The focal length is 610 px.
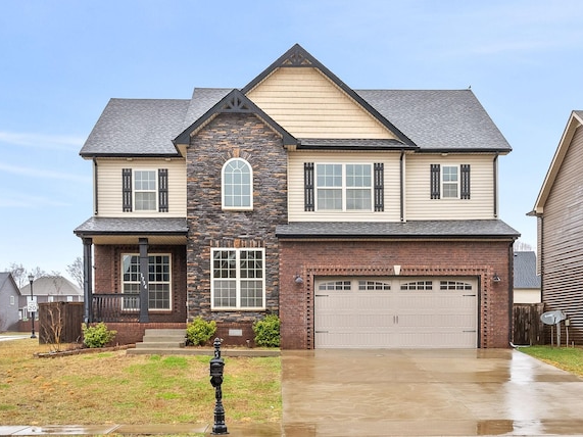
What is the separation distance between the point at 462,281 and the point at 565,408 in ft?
28.7

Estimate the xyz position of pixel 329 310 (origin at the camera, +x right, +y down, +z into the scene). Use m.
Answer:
(1.19, 2.91, 19.23)

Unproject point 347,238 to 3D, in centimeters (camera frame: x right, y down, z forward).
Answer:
(175, 62, 1902)

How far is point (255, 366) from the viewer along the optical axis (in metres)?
15.6

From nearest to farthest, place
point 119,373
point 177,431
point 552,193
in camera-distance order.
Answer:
point 177,431, point 119,373, point 552,193

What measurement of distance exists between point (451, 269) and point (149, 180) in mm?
10527

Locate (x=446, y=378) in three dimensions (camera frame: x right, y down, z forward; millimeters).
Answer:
(3514, 3618, 13867)

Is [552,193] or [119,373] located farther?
[552,193]

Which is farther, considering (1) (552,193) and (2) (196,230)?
(1) (552,193)

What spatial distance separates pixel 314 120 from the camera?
66.5 feet

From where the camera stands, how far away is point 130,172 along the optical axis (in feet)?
68.8

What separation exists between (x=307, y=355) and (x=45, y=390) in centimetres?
737

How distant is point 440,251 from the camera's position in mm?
19318

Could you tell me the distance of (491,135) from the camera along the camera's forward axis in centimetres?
2123

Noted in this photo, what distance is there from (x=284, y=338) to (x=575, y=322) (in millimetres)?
11800

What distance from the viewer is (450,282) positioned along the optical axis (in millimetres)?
19525

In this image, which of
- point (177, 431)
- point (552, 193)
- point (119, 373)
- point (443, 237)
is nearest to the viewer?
point (177, 431)

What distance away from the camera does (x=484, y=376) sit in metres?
14.2

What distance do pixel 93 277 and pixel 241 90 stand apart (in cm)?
835

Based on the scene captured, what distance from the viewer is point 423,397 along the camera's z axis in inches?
463

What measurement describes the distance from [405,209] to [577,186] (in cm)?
772

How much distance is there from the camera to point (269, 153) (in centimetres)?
1949

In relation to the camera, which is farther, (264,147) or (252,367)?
(264,147)
